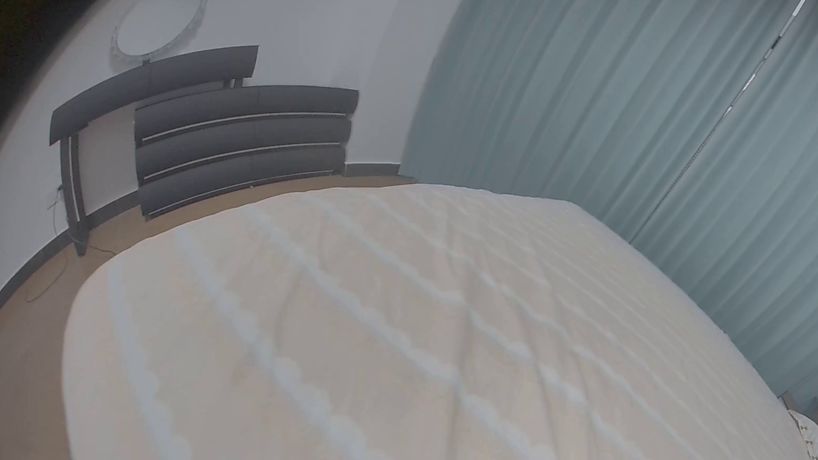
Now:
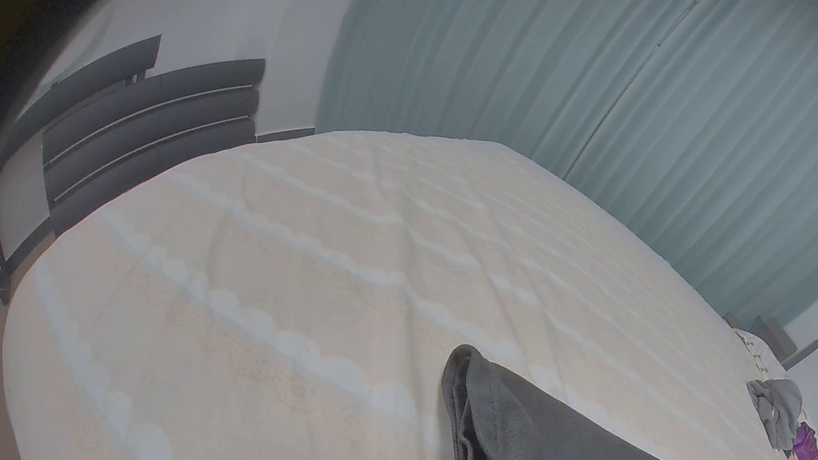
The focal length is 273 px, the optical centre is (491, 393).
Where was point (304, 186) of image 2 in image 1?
[377, 248]
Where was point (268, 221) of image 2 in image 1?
[337, 287]
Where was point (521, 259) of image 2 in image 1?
[575, 346]
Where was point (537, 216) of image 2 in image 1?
[599, 291]
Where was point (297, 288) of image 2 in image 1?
[355, 370]
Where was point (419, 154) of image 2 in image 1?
[492, 216]
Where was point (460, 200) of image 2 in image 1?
[525, 274]
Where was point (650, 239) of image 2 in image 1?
[713, 309]
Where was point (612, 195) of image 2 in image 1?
[679, 262]
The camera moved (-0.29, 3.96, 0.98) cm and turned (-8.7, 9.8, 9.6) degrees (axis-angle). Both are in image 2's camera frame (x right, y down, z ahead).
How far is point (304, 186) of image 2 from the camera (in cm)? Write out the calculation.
Match in image 1: (377, 248)
Lens distortion: too large to triangulate
Estimated depth ≈ 18.1 cm
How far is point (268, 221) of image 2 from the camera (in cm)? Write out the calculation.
Match in image 1: (337, 287)
Lens distortion: too large to triangulate
Estimated depth ≈ 14.2 cm
